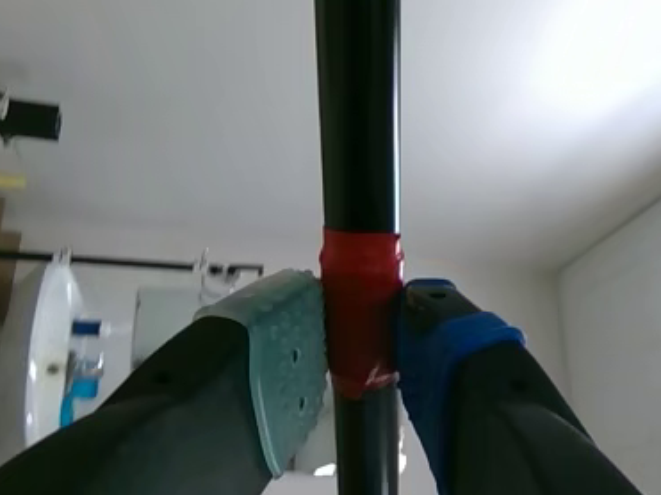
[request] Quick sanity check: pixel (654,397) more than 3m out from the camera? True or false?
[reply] false
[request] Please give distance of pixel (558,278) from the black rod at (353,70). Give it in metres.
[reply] about 2.89m
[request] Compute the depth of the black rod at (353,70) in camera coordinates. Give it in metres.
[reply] about 0.11m
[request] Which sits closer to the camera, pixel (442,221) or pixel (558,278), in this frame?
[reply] pixel (442,221)
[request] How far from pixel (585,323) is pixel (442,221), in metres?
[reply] about 0.74m
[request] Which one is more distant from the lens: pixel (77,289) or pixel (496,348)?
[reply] pixel (77,289)
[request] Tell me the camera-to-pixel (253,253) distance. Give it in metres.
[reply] about 2.54m
